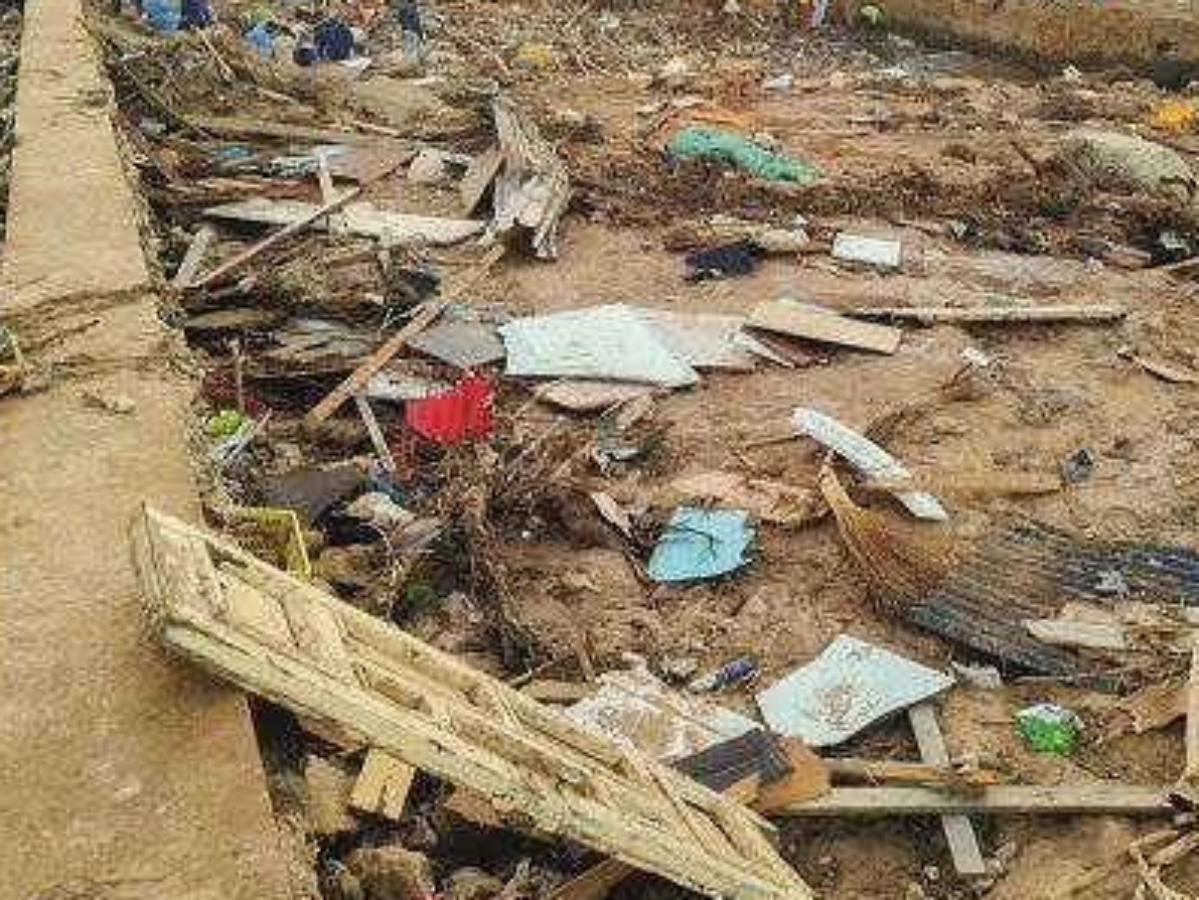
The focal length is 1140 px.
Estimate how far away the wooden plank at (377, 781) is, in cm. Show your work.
Edge pixels: (388, 754), (369, 815)
Real size: about 17.4 cm
Size in the image = sqrt((388 - 369)^2 + (815 - 754)^2) = 64 px
Depth = focal length * real size / size in the image = 1140 * 17.4 / 64 = 309.9 cm
